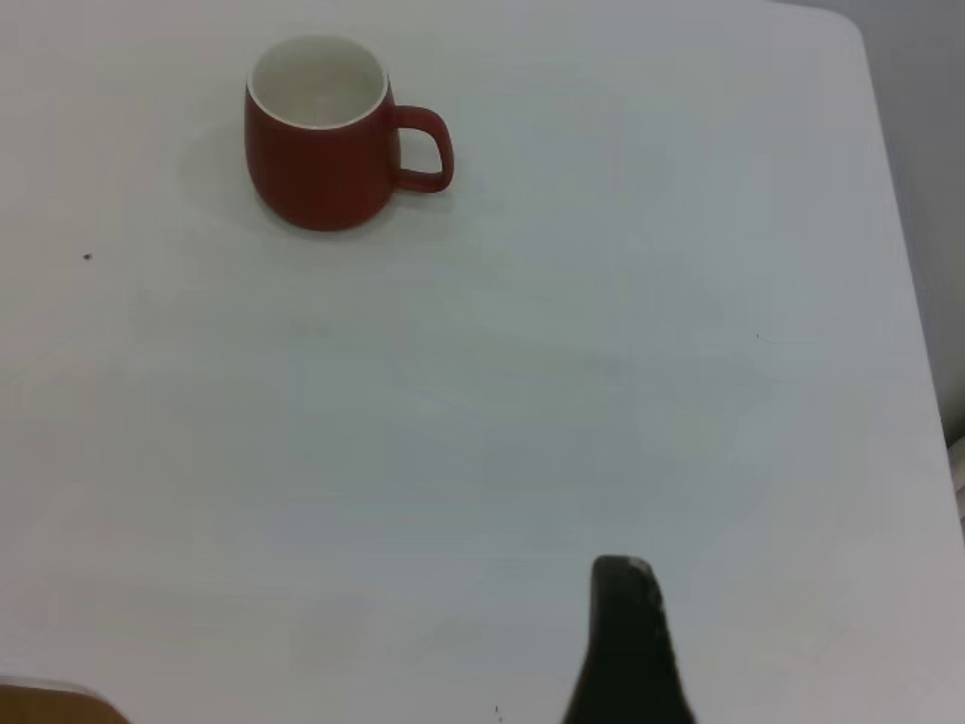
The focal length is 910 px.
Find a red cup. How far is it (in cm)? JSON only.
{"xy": [318, 142], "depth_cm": 51.4}
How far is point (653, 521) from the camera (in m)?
0.506
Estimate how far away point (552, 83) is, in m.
0.664
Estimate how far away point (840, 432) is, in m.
0.545
